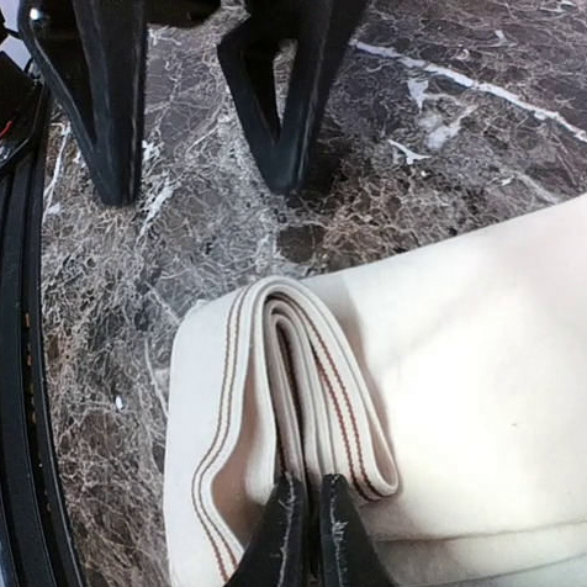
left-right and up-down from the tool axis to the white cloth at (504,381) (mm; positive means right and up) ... (47, 28)
